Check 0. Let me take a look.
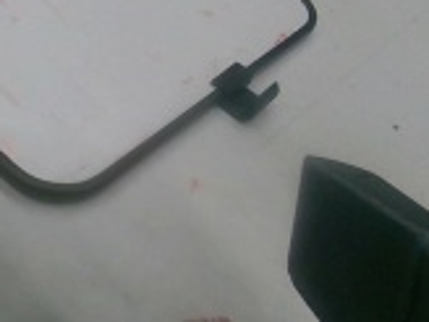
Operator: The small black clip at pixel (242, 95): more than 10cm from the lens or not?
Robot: yes
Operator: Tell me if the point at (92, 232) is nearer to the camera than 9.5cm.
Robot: no
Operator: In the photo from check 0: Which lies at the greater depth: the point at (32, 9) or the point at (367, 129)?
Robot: the point at (367, 129)
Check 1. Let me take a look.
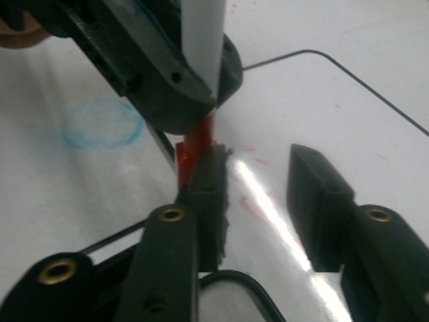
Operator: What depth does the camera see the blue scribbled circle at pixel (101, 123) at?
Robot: 18.8cm
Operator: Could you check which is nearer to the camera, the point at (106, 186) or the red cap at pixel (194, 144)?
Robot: the red cap at pixel (194, 144)
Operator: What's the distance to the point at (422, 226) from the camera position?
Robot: 14.6cm
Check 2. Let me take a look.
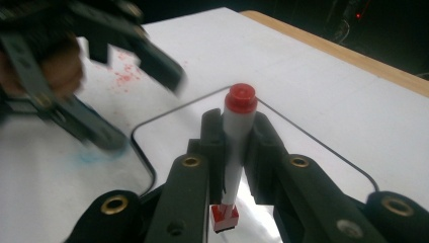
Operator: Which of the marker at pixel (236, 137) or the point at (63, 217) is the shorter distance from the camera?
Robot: the marker at pixel (236, 137)
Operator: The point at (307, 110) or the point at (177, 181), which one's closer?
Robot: the point at (177, 181)
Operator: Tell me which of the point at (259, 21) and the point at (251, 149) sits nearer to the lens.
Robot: the point at (251, 149)
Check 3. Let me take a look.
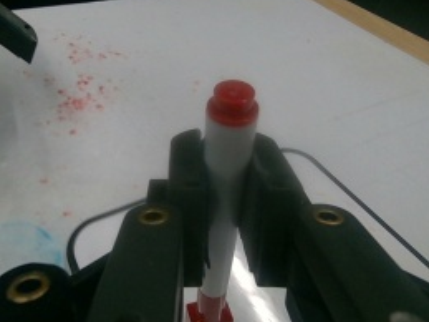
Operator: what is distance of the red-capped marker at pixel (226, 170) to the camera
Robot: 8.6cm
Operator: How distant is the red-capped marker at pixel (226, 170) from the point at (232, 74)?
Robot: 23.9cm
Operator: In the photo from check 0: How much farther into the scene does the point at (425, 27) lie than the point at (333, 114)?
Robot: 6.2cm
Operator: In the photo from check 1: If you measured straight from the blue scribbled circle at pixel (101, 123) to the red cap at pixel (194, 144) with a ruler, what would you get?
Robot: 12.2cm
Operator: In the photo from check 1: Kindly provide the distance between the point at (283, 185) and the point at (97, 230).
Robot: 9.8cm
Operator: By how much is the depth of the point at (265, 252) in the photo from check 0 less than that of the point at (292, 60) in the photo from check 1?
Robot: 6.3cm
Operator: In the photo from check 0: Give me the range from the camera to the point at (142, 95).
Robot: 18.5cm
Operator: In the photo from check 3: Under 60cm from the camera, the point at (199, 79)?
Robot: yes
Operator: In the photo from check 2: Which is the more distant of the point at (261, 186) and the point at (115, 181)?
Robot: the point at (115, 181)
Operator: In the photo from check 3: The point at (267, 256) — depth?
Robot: 7.9cm
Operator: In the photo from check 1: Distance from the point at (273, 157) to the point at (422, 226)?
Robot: 8.8cm
